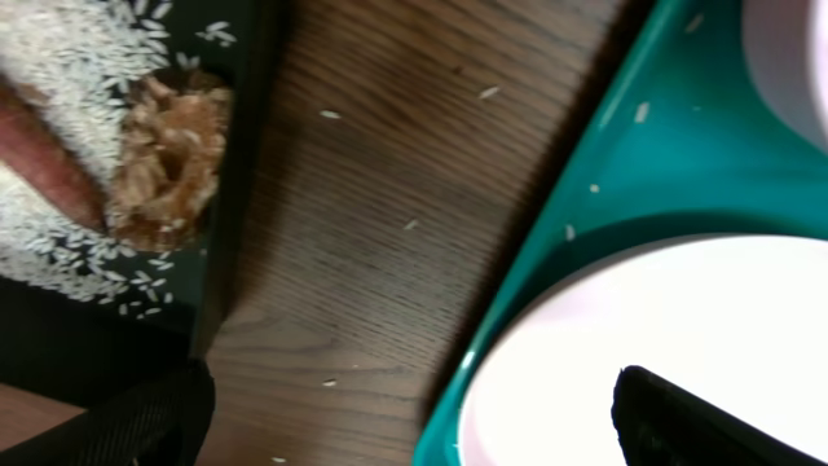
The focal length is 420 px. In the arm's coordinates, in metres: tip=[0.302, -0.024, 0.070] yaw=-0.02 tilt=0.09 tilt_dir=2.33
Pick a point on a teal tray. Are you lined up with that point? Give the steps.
Teal tray: at (703, 170)
Where the gripper would land: (425, 244)
Offset right in the picture: about 0.095 m
Offset up in the picture: about 0.035 m
Picture right, in the arm's axes = (cos(yaw), sin(yaw)) = (cos(-0.02), sin(-0.02)) = (1.000, -0.020)
Picture up, in the arm's axes = (-sin(yaw), cos(yaw)) = (0.020, 1.000)
Move = offset right * picture right + offset up * picture up = 0.095 * (1.000, -0.020) + 0.035 * (0.020, 1.000) = (0.096, 0.033) m
Goal = tip + move = (0.302, -0.024) + (0.096, 0.033) = (0.398, 0.009) m
Distance to move = sqrt(0.096^2 + 0.033^2) = 0.102 m
Lined up (within 0.02 m)? 0.102 >= 0.02, so no
